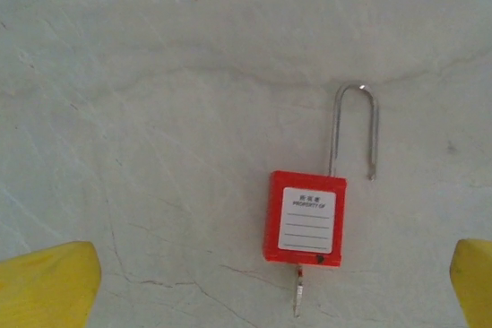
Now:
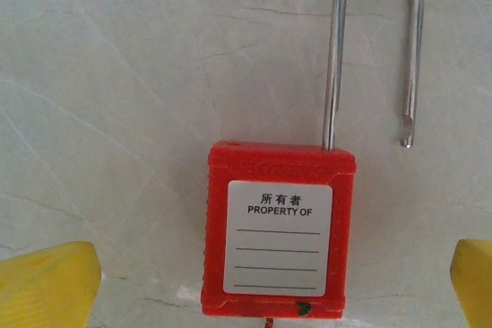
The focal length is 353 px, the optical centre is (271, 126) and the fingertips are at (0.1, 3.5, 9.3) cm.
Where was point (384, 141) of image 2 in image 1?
[360, 176]
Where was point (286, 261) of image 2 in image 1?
[311, 232]
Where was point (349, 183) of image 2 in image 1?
[343, 192]
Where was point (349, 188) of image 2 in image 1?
[344, 195]
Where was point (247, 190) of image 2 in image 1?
[293, 193]
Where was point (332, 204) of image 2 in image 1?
[335, 203]
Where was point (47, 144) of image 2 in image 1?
[176, 169]
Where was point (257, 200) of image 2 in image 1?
[298, 198]
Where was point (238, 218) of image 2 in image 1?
[288, 207]
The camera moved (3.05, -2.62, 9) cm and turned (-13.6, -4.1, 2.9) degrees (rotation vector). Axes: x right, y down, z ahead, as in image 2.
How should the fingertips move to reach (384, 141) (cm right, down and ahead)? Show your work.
Same point in image 1: (360, 176)
Lens distortion: small
With the camera's turn undone = (360, 176) rotated by (13.6, 4.1, -2.9) degrees = (387, 87)
Parallax in y = 87 − 141 = -54 px
Pixels from centre = 87 − 126 = -39 px
Depth = (focal length × move down − pixels from centre × move ahead) ÷ parallax = (353 × (-2.62) − (-39) × 9) ÷ (-54) = (-924.86 − (-351)) ÷ (-54) = -573.86 ÷ (-54) = 10.6 cm
Right of the camera = (x − centre x) × depth ÷ focal length = (384 − 271) × 10.6 ÷ 353 = 3.4 cm
Down from the camera = (y − centre y) × depth ÷ focal length = (141 − 126) × 10.6 ÷ 353 = 0.5 cm
Offset = (right, down, depth) − fingertips = (3.4, 0.5, 10.6) − (0.1, 3.5, 9.3) = (3.3, -3.0, 1.3) cm
Between the fingers? no
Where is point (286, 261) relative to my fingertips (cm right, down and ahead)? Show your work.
Same point in image 1: (311, 232)
Lens distortion: small
With the camera's turn undone = (311, 232) rotated by (13.6, 4.1, -2.9) degrees = (338, 143)
Parallax in y = 143 − 261 = -118 px
Pixels from centre = 143 − 126 = 17 px
Depth = (focal length × move down − pixels from centre × move ahead) ÷ parallax = (353 × (-2.62) − 17 × 9) ÷ (-118) = (-924.86 − 153) ÷ (-118) = -1077.86 ÷ (-118) = 9.1 cm
Right of the camera = (x − centre x) × depth ÷ focal length = (286 − 271) × 9.1 ÷ 353 = 0.4 cm
Down from the camera = (y − centre y) × depth ÷ focal length = (261 − 126) × 9.1 ÷ 353 = 3.5 cm
Offset = (right, down, depth) − fingertips = (0.4, 3.5, 9.1) − (0.1, 3.5, 9.3) = (0.3, 0.0, -0.2) cm
Between the fingers? yes
